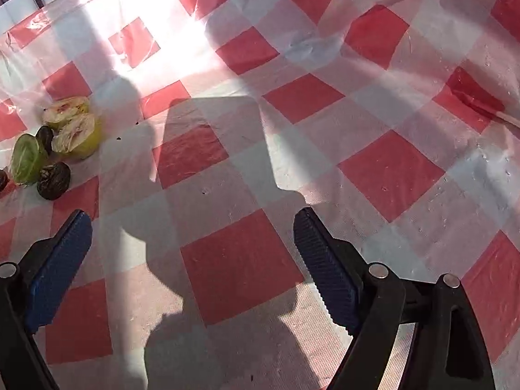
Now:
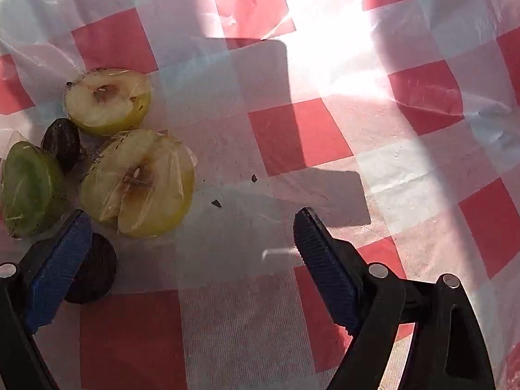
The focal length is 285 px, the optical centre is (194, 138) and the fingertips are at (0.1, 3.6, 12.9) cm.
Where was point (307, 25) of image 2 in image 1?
[166, 42]
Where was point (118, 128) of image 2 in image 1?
[72, 122]
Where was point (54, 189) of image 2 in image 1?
[41, 151]
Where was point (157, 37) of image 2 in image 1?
[87, 74]
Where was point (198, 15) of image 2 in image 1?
[106, 57]
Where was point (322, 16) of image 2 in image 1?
[173, 34]
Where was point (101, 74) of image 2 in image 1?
[61, 101]
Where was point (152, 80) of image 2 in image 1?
[90, 98]
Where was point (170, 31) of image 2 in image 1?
[93, 69]
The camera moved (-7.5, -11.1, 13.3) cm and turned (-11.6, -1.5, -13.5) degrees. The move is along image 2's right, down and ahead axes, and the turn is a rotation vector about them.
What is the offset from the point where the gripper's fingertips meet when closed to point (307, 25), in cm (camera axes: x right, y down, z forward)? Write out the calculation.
Match in image 1: (166, 42)
Lens distortion: too large to triangulate
Estimated depth ≈ 19.2 cm
Right of the camera ≈ 8.6 cm
Down from the camera ≈ -8.6 cm
Offset = (right, down, depth) − fingertips = (8.6, -8.6, 19.2) − (0.1, 3.6, 12.9) = (8.5, -12.2, 6.3) cm
Between the fingers? no
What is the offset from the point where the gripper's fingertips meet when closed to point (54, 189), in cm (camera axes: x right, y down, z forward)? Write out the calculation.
Match in image 1: (41, 151)
Lens distortion: too large to triangulate
Estimated depth ≈ 14.8 cm
Right of the camera ≈ -8.0 cm
Down from the camera ≈ 2.9 cm
Offset = (right, down, depth) − fingertips = (-8.0, 2.9, 14.8) − (0.1, 3.6, 12.9) = (-8.1, -0.7, 1.9) cm
Between the fingers? no
